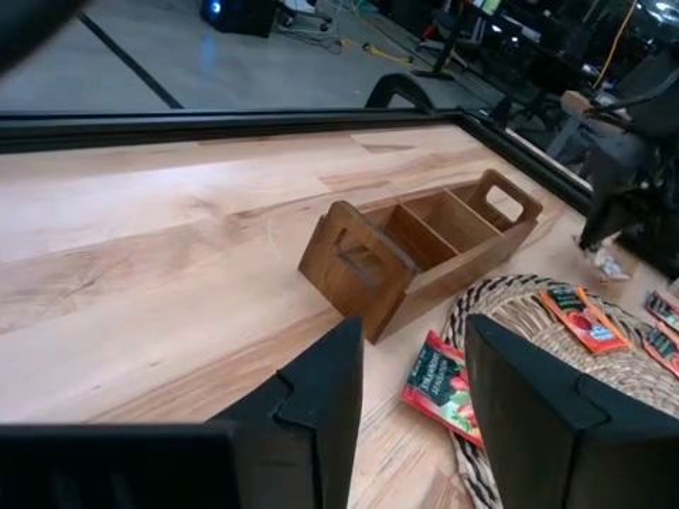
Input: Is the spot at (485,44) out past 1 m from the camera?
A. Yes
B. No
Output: A
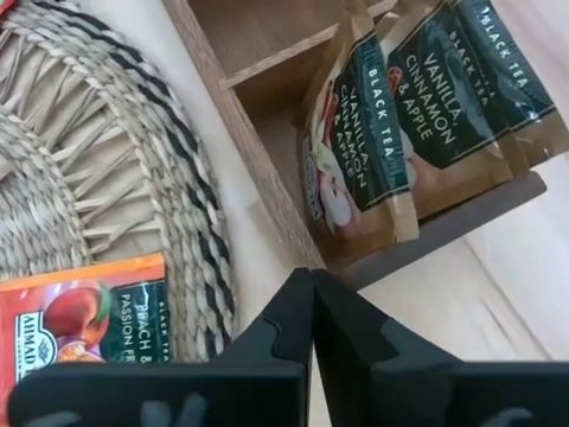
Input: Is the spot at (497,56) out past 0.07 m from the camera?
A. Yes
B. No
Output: A
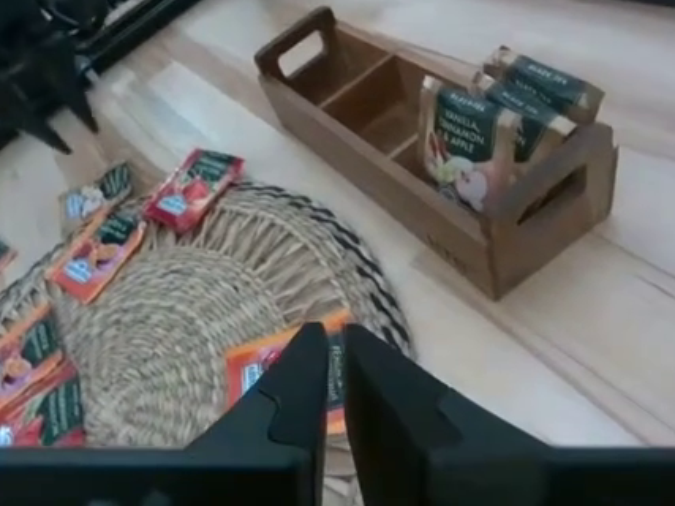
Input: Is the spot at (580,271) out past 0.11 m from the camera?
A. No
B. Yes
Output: B
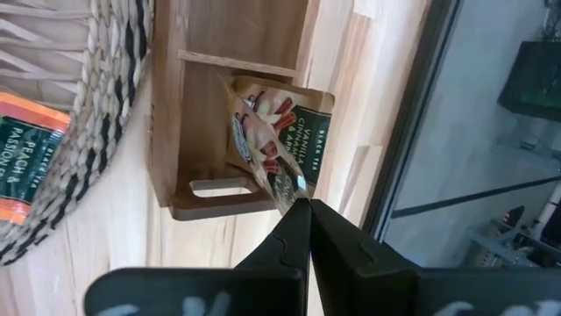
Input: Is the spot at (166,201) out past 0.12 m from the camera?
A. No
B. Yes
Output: B
